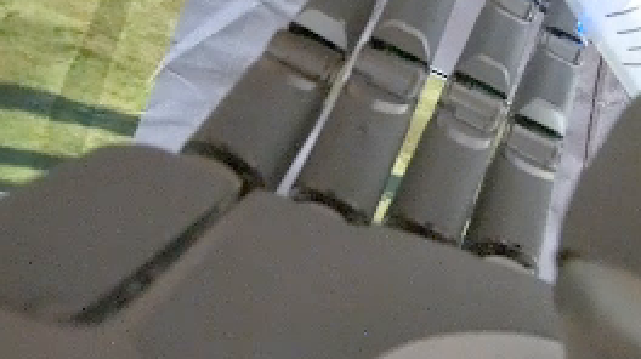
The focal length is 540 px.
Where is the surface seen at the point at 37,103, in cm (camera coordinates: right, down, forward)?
(-18.9, -5.5, 46.6)

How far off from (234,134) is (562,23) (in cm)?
8.1

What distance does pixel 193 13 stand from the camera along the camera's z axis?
47.3 cm

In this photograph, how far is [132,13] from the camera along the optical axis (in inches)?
18.26

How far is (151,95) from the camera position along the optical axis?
0.477 metres

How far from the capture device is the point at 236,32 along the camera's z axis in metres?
0.482

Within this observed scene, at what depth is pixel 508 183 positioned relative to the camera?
4.63 inches

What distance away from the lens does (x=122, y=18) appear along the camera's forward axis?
46.3 centimetres

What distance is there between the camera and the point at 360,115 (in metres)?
0.112

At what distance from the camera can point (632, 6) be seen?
10.3 cm

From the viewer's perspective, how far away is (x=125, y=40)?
1.529 feet

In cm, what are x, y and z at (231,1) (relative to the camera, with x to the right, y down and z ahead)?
(-6.8, -13.7, 47.8)

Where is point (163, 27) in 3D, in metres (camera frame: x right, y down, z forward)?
(-0.114, -0.112, 0.470)
